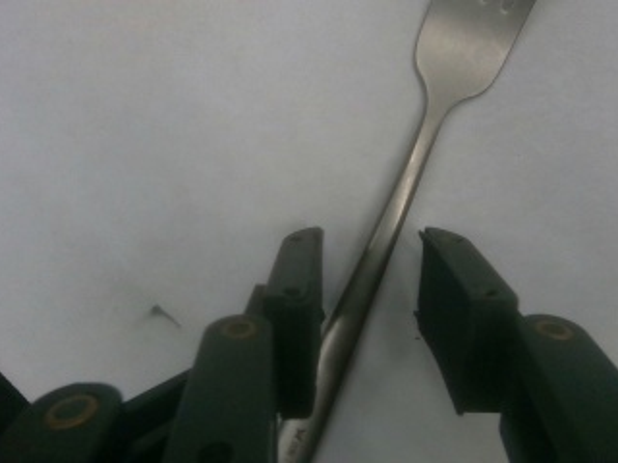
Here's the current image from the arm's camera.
Q: Depth estimate for the point at (313, 354), please.
A: ~0.074 m
Q: Give me the difference in range between the point at (335, 313) and the point at (503, 342), the first being farther.
A: ~0.049 m
Q: Give me the range from the camera to the point at (76, 159).
A: ~0.119 m
Q: Does the point at (362, 76) lie beyond 0.08 m of the camera? Return a boolean.
A: true
Q: Range to the point at (595, 151)?
A: ~0.109 m
Q: In three-dimensional space, how far apart are the point at (595, 151) and the point at (503, 342)?
A: ~0.073 m
Q: What is the Euclidean distance between the point at (313, 354) and the point at (91, 53)?
A: ~0.100 m
Q: Measure the point at (76, 159) to the point at (335, 313), straight line.
A: ~0.083 m
